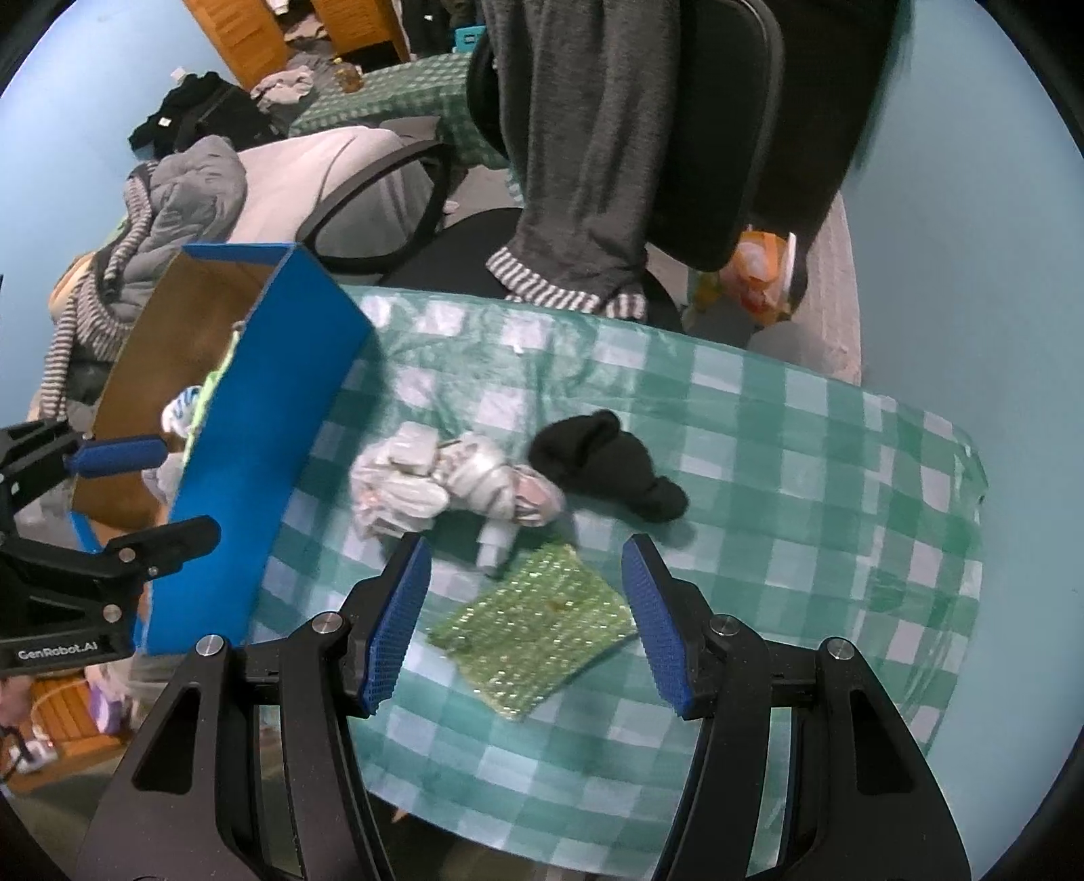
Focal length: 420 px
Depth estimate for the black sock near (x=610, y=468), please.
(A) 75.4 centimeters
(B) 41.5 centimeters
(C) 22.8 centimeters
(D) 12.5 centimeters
(C)
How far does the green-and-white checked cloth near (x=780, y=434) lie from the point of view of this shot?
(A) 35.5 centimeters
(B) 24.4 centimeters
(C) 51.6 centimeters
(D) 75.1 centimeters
(B)
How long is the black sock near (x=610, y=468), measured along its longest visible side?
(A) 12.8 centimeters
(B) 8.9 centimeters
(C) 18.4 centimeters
(B)
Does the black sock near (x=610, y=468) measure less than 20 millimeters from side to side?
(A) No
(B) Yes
(A)
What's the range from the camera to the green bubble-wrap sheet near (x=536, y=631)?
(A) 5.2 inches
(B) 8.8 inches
(B)
